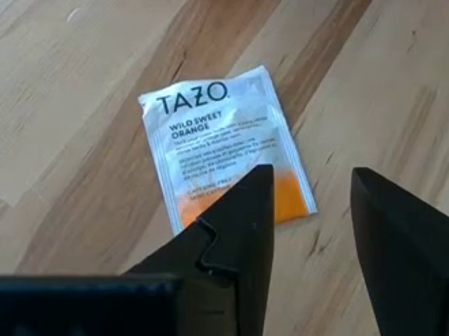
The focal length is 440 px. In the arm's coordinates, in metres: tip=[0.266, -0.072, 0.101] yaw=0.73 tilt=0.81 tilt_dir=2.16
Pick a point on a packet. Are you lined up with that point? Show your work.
Packet: pixel (215, 123)
Going straight down, the gripper lands at: (273, 251)
Gap right in the picture ≈ -0.030 m
Gap up in the picture ≈ 0.060 m
Picture right, in the arm's axes = (cos(yaw), sin(yaw)) = (cos(0.73), sin(0.73)) = (0.745, 0.667)
Picture up, in the arm's axes = (-sin(yaw), cos(yaw)) = (-0.667, 0.745)
Move = gap right * picture right + gap up * picture up = -0.030 * (0.745, 0.667) + 0.060 * (-0.667, 0.745) = (-0.062, 0.025) m
New position = tip + move = (0.266, -0.072) + (-0.062, 0.025) = (0.204, -0.047) m
Distance to move = sqrt((-0.062)^2 + 0.025^2) = 0.067 m
Lined up (within 0.02 m)? 0.067 >= 0.02, so no
